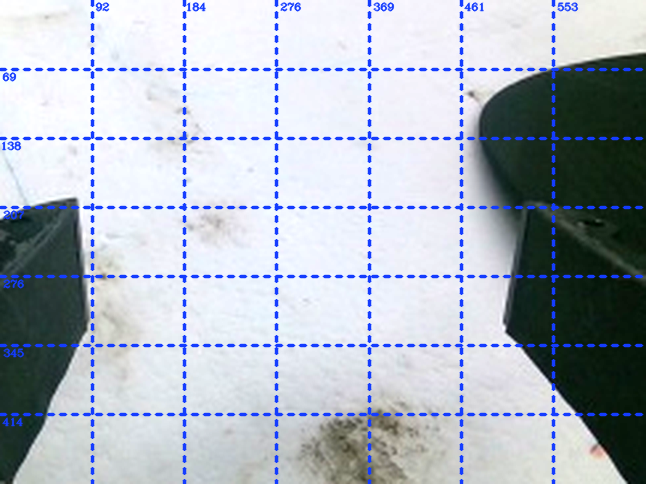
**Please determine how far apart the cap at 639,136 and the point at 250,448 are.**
Approximately 7.3 in

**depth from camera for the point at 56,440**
Approximately 4.4 in

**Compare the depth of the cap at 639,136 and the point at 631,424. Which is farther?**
The cap at 639,136

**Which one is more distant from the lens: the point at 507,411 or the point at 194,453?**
The point at 507,411

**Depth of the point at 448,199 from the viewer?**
Approximately 7.6 in

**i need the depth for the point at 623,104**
Approximately 9.5 in

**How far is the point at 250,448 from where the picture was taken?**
Approximately 4.7 in

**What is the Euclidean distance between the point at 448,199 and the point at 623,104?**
Approximately 3.9 in

